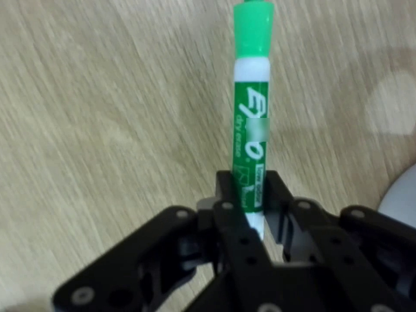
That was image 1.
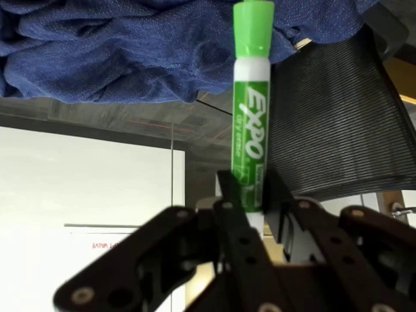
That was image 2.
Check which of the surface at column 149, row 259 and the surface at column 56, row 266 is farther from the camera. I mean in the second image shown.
The surface at column 56, row 266.
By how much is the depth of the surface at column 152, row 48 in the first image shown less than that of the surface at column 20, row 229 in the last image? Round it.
220 cm.
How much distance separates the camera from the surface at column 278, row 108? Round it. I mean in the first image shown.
18 cm.
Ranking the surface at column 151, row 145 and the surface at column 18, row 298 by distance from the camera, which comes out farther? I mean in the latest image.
The surface at column 151, row 145.
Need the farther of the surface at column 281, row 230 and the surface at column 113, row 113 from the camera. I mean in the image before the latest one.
The surface at column 113, row 113.
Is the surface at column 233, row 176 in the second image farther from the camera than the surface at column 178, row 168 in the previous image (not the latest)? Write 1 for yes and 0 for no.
0
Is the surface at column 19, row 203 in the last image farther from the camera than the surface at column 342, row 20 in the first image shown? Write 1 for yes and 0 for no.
1
